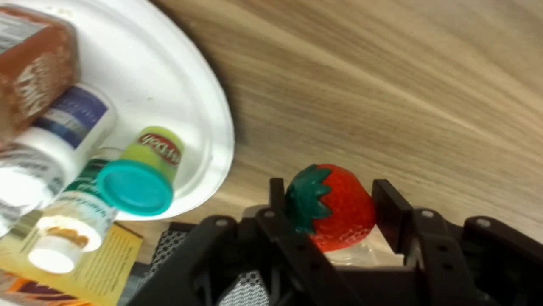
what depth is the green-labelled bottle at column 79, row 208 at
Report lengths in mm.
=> 215
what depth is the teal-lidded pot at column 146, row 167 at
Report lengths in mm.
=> 205
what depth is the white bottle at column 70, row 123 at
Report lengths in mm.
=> 194
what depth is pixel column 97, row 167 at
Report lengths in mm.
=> 244
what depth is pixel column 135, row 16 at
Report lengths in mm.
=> 174
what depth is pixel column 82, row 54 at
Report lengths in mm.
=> 208
